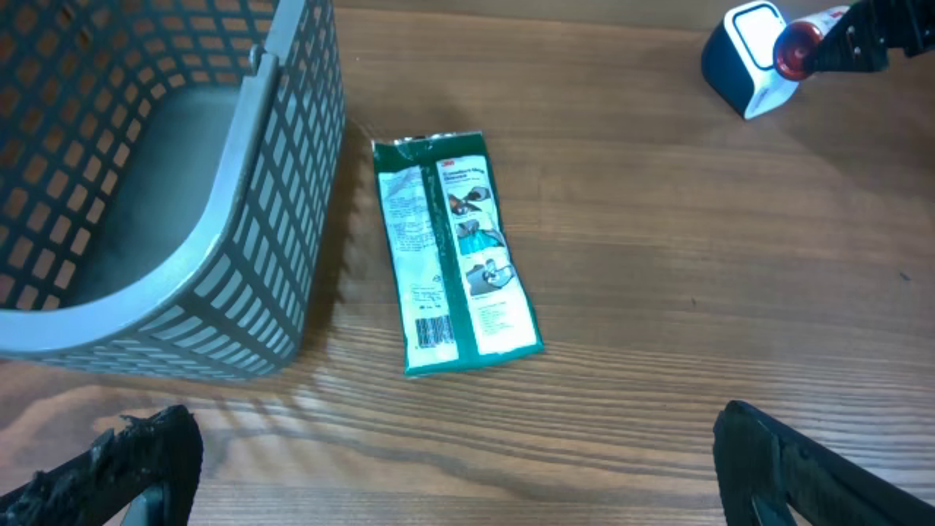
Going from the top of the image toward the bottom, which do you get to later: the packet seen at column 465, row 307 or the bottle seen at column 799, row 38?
the packet

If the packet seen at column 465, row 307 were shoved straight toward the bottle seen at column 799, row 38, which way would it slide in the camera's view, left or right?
right

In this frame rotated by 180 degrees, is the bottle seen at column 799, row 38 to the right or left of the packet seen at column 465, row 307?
left

